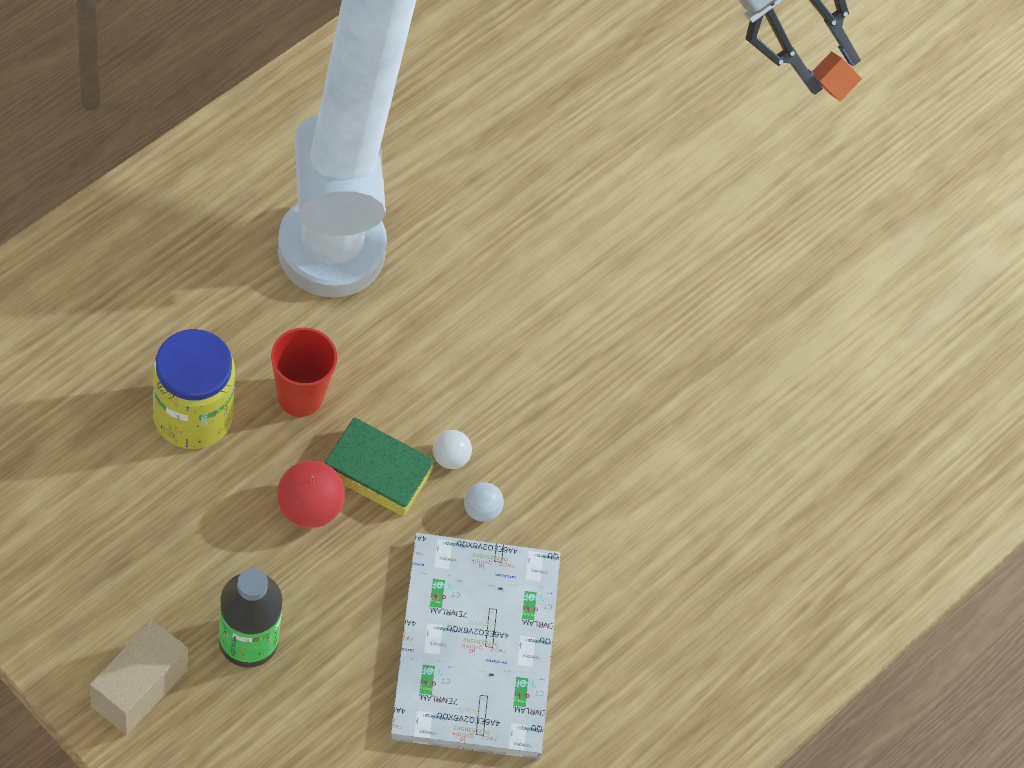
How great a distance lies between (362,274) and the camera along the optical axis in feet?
9.79

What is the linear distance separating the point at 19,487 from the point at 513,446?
538mm

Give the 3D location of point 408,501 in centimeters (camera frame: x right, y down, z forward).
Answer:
(-11.1, 12.6, 286.5)

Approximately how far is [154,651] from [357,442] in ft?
1.10

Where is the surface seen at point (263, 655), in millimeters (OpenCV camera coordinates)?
(-258, 282, 2768)

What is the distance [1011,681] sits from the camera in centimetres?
359.3

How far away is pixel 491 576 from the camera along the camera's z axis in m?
2.85

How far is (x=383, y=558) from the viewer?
112.67 inches

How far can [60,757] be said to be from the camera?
3.39m

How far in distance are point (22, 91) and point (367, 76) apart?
1.32 meters

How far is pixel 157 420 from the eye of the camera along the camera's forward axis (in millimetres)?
2875

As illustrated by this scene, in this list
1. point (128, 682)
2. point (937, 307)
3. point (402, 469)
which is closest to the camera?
point (128, 682)

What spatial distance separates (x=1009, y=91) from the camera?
324.7 centimetres

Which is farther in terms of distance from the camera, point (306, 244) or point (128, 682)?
point (306, 244)

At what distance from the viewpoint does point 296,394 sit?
286.7 centimetres

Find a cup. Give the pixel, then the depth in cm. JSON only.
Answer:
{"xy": [302, 369], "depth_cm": 293.5}

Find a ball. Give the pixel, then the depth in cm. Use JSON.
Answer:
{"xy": [483, 502], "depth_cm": 286.1}

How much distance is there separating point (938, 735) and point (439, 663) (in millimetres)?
1005

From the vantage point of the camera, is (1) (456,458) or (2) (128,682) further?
(1) (456,458)
